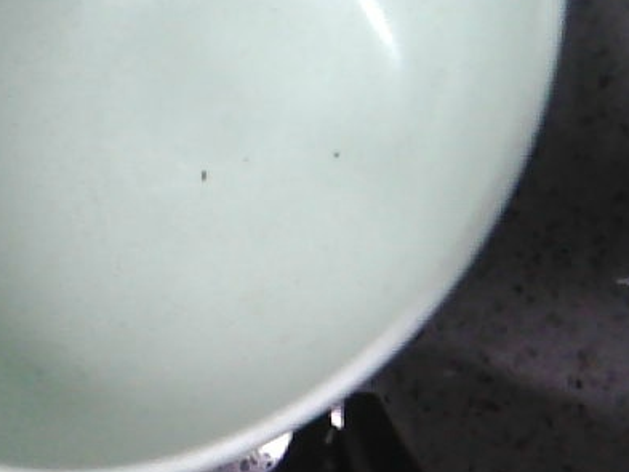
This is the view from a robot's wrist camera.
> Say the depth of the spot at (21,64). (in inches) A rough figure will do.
6
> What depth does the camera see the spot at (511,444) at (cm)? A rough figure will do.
14
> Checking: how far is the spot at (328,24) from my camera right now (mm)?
155
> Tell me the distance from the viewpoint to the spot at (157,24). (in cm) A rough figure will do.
16
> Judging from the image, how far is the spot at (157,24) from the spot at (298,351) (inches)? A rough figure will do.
3
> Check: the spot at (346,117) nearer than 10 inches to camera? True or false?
true
